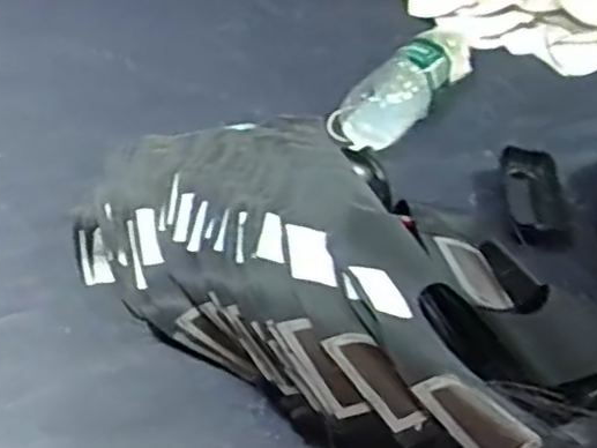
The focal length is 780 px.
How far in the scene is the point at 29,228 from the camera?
0.636 m

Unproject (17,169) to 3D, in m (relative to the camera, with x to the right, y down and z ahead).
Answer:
(-0.253, -0.049, 0.690)

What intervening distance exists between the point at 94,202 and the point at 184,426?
0.192m

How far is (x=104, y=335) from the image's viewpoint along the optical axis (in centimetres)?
56.4

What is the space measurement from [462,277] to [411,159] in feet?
0.531

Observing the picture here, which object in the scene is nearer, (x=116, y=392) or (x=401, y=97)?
(x=116, y=392)

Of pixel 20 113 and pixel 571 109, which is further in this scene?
pixel 571 109

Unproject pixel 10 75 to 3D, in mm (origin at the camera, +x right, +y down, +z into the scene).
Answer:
(-291, -150, 774)

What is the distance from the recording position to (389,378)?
0.481m

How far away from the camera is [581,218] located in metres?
0.724

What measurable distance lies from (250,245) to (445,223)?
212 millimetres

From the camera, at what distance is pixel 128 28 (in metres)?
0.825

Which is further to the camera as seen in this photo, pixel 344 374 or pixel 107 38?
pixel 107 38

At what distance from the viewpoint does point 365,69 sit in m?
0.872

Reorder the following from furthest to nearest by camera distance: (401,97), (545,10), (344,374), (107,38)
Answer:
(545,10), (107,38), (401,97), (344,374)

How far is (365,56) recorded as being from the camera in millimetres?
896

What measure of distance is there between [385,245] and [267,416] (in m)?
0.146

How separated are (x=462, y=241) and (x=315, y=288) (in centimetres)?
19.5

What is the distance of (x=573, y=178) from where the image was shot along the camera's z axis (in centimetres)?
75.2

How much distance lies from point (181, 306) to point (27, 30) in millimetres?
430

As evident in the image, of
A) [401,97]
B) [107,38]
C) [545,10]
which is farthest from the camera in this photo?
[545,10]

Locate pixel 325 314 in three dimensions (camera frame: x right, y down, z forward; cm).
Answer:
(1.7, 5.8, 49.4)

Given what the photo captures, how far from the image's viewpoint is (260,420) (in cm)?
53.4
